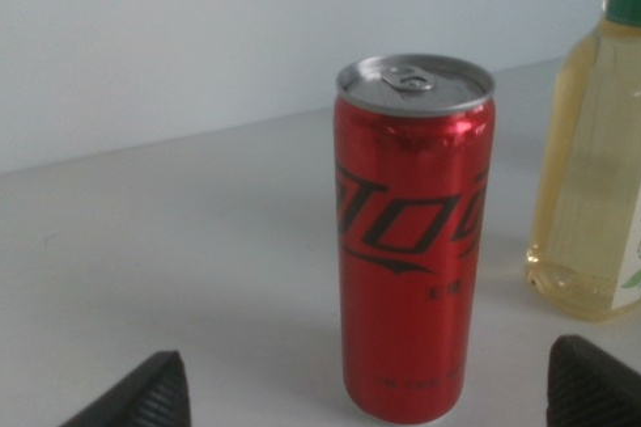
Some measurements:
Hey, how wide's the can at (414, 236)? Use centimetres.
The can at (414, 236): about 5.3 centimetres.
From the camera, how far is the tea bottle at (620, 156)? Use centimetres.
Somewhere near 27.5 centimetres.
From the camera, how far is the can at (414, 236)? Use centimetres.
Roughly 20.2 centimetres from the viewpoint.
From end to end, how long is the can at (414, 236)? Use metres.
Roughly 0.155 metres at its longest.
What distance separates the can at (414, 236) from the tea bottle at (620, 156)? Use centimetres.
It comes to 13.1 centimetres.
